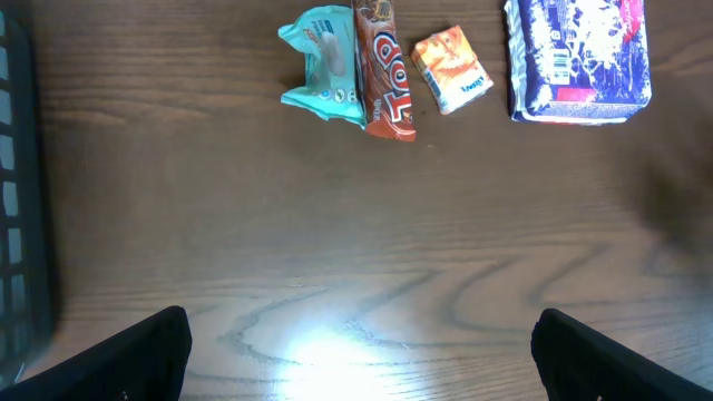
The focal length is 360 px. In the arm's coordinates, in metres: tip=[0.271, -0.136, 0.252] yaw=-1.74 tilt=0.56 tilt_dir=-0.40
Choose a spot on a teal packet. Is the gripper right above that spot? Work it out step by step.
Teal packet: at (321, 65)
Going straight down, the gripper lands at: (319, 258)
Error right in the picture ≈ -0.004 m
Error up in the picture ≈ 0.177 m
Picture right, in the arm's axes = (cos(yaw), sin(yaw)) = (cos(-1.74), sin(-1.74)) = (-0.168, -0.986)
Picture up, in the arm's axes = (-sin(yaw), cos(yaw)) = (0.986, -0.168)
Move = error right × picture right + error up × picture up = -0.004 × (-0.168, -0.986) + 0.177 × (0.986, -0.168) = (0.175, -0.026) m
New position = tip + move = (0.271, -0.136) + (0.175, -0.026) = (0.446, -0.162) m
Length of the move = √(0.175² + (-0.026)²) = 0.177 m
Lined up (within 0.02 m)? 0.177 ≥ 0.02, so no
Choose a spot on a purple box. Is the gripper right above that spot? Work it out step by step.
Purple box: at (577, 56)
Going straight down, the gripper lands at: (319, 258)
Error right in the picture ≈ 0.230 m
Error up in the picture ≈ 0.191 m
Picture right, in the arm's axes = (cos(yaw), sin(yaw)) = (cos(-1.74), sin(-1.74)) = (-0.168, -0.986)
Picture up, in the arm's axes = (-sin(yaw), cos(yaw)) = (0.986, -0.168)
Move = error right × picture right + error up × picture up = 0.230 × (-0.168, -0.986) + 0.191 × (0.986, -0.168) = (0.150, -0.259) m
New position = tip + move = (0.271, -0.136) + (0.150, -0.259) = (0.421, -0.395) m
Length of the move = √(0.150² + (-0.259)²) = 0.299 m
Lined up (within 0.02 m)? 0.299 ≥ 0.02, so no
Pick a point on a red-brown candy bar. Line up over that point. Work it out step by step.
Red-brown candy bar: at (383, 72)
Going straight down, the gripper lands at: (319, 258)
Error right in the picture ≈ 0.054 m
Error up in the picture ≈ 0.175 m
Picture right, in the arm's axes = (cos(yaw), sin(yaw)) = (cos(-1.74), sin(-1.74)) = (-0.168, -0.986)
Picture up, in the arm's axes = (-sin(yaw), cos(yaw)) = (0.986, -0.168)
Move = error right × picture right + error up × picture up = 0.054 × (-0.168, -0.986) + 0.175 × (0.986, -0.168) = (0.163, -0.083) m
New position = tip + move = (0.271, -0.136) + (0.163, -0.083) = (0.434, -0.219) m
Length of the move = √(0.163² + (-0.083)²) = 0.183 m
Lined up before the move (within 0.02 m)? 0.183 ≥ 0.02, so no
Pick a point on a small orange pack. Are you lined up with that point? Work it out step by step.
Small orange pack: at (452, 68)
Going straight down, the gripper lands at: (319, 258)
Error right in the picture ≈ 0.122 m
Error up in the picture ≈ 0.184 m
Picture right, in the arm's axes = (cos(yaw), sin(yaw)) = (cos(-1.74), sin(-1.74)) = (-0.168, -0.986)
Picture up, in the arm's axes = (-sin(yaw), cos(yaw)) = (0.986, -0.168)
Move = error right × picture right + error up × picture up = 0.122 × (-0.168, -0.986) + 0.184 × (0.986, -0.168) = (0.161, -0.151) m
New position = tip + move = (0.271, -0.136) + (0.161, -0.151) = (0.432, -0.287) m
Length of the move = √(0.161² + (-0.151)²) = 0.221 m
Lined up (within 0.02 m)? 0.221 ≥ 0.02, so no
